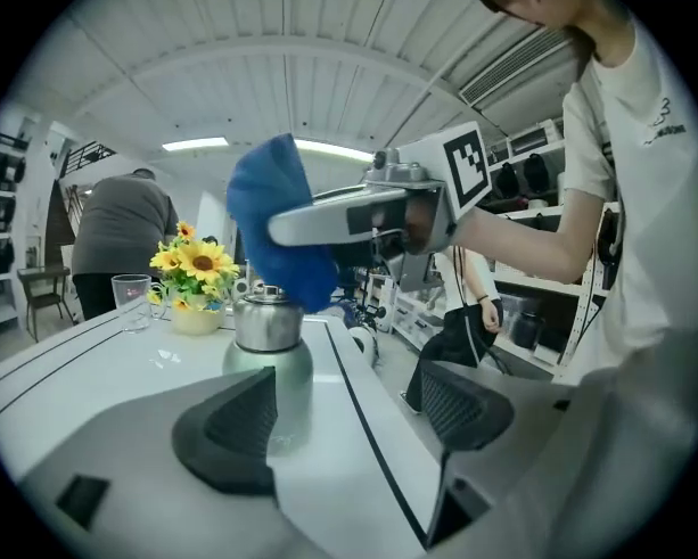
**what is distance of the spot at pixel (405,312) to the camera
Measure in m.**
2.075 metres.

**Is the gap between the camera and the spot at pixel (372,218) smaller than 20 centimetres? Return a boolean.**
true

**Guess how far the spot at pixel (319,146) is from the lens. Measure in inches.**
It's 77.9 inches away.

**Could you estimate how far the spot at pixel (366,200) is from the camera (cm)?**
Looks like 12.1 centimetres.

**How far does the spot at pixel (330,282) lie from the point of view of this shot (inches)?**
6.2 inches.

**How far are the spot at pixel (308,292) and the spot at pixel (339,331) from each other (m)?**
Just about 0.289 metres.

